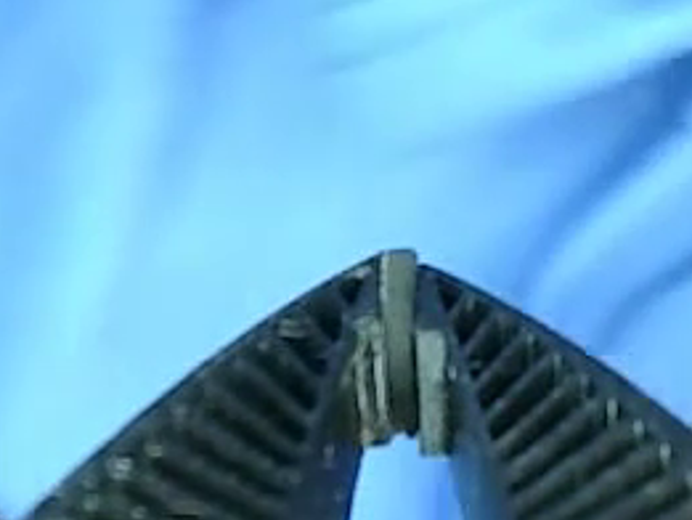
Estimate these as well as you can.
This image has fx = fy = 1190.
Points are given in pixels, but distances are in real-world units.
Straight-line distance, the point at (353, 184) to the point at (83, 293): 53 millimeters.
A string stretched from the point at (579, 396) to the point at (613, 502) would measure 16 millimeters.
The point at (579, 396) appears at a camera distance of 110 millimeters.
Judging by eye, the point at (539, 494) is 98 millimeters from the camera.
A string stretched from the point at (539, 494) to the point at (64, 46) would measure 137 millimeters.
